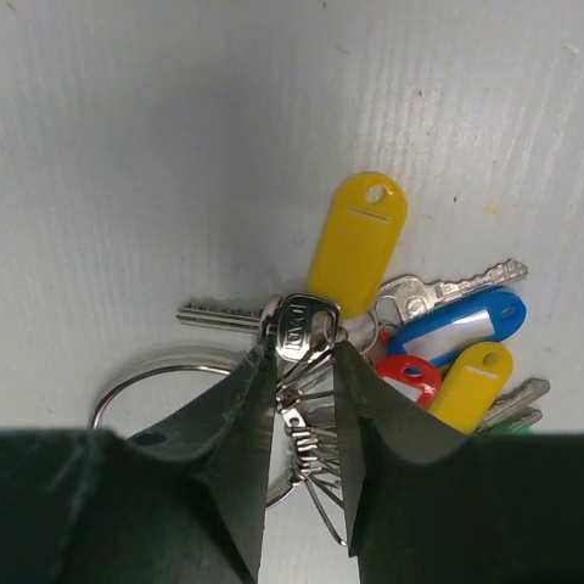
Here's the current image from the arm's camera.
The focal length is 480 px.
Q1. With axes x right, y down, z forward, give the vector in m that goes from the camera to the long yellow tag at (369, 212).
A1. (0.018, -0.025, 0.143)

